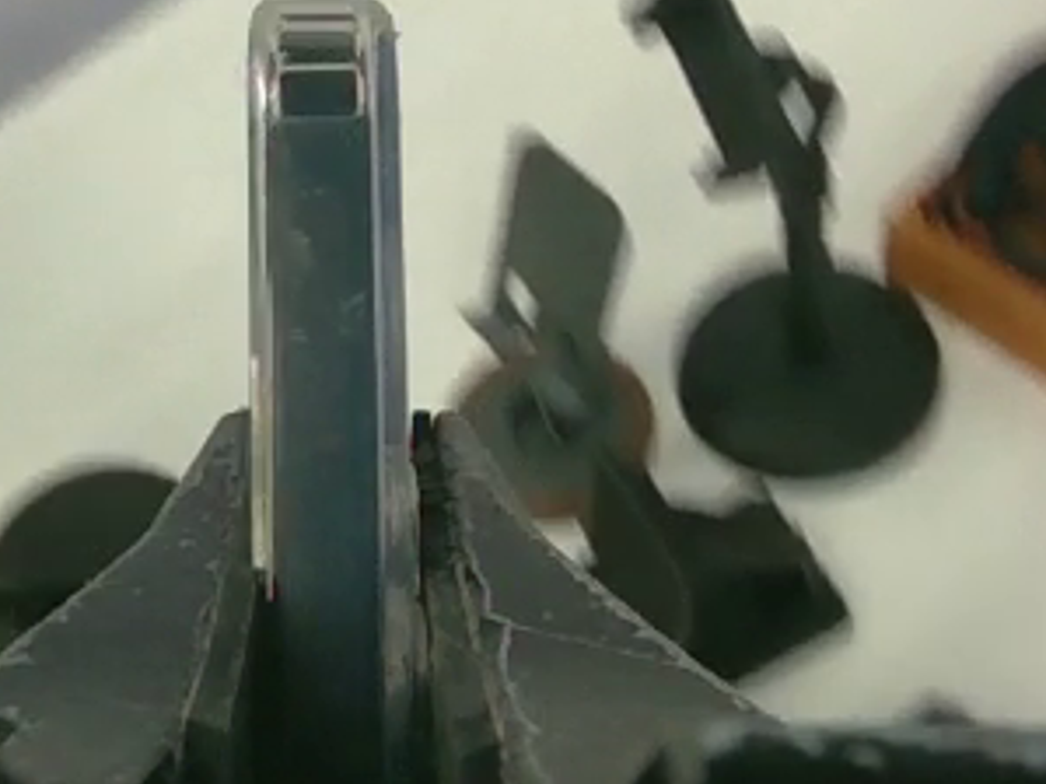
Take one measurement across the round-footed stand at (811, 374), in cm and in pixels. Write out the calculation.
Real span: about 10.7 cm
Endpoints: (680, 374), (939, 374)
Apparent span = 939 - 680 = 259 px
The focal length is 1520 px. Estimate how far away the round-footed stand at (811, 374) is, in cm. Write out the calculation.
Depth = focal length * real span / apparent span = 1520 * 10.7 / 259 = 62.8 cm
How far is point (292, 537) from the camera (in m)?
0.104
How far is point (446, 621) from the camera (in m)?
0.092
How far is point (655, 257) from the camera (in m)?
0.715
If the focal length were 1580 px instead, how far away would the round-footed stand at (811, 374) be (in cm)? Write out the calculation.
Depth = focal length * real span / apparent span = 1580 * 10.7 / 259 = 65.3 cm
